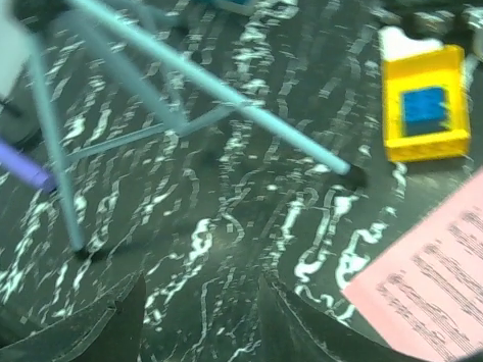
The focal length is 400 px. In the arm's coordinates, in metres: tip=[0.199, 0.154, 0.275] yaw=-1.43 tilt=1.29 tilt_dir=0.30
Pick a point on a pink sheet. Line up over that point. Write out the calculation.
Pink sheet: pixel (445, 296)
Where the gripper would land: (335, 346)
Offset right in the image ~ 0.096 m
Offset up in the image ~ 0.037 m
Image right, in the arm's axes = (cos(yaw), sin(yaw)) = (cos(-1.43), sin(-1.43)) = (0.140, -0.990)
Image up, in the arm's axes = (-sin(yaw), cos(yaw)) = (0.990, 0.140)
Move = offset right * image right + offset up * image up = 0.096 * (0.140, -0.990) + 0.037 * (0.990, 0.140) = (0.050, -0.090) m
Target = tip + move = (0.199, 0.154) + (0.050, -0.090) = (0.249, 0.064) m
Distance to move = sqrt(0.050**2 + (-0.090)**2) = 0.103 m
Lined up before moving (within 0.02 m)? 0.103 >= 0.02, so no
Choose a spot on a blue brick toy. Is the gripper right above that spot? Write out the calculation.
Blue brick toy: pixel (425, 113)
Where the gripper would land: (335, 346)
Offset right in the image ~ 0.109 m
Offset up in the image ~ 0.192 m
Image right, in the arm's axes = (cos(yaw), sin(yaw)) = (cos(-1.43), sin(-1.43)) = (0.140, -0.990)
Image up, in the arm's axes = (-sin(yaw), cos(yaw)) = (0.990, 0.140)
Move = offset right * image right + offset up * image up = 0.109 * (0.140, -0.990) + 0.192 * (0.990, 0.140) = (0.205, -0.081) m
Target = tip + move = (0.199, 0.154) + (0.205, -0.081) = (0.404, 0.073) m
Distance to move = sqrt(0.205**2 + (-0.081)**2) = 0.220 m
Lined up (within 0.02 m)? 0.220 >= 0.02, so no
